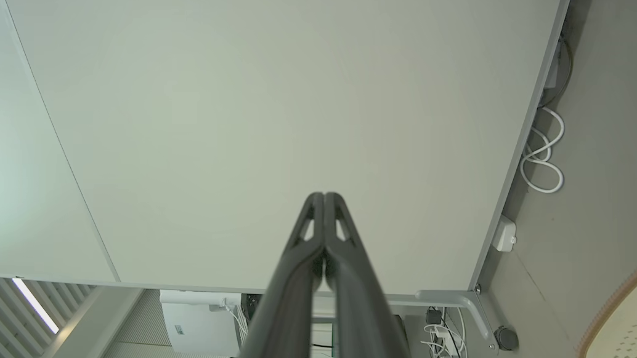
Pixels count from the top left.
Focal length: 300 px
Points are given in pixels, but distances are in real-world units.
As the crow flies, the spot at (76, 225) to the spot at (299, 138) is 731 mm.
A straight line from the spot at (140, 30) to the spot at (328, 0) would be 394 mm long.
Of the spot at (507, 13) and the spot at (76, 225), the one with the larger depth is the spot at (76, 225).
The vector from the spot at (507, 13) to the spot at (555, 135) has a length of 304 mm.
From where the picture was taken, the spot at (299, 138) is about 730 mm away.
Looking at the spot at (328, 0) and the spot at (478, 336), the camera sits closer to the spot at (328, 0).
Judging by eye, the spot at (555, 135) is 675 mm from the camera.
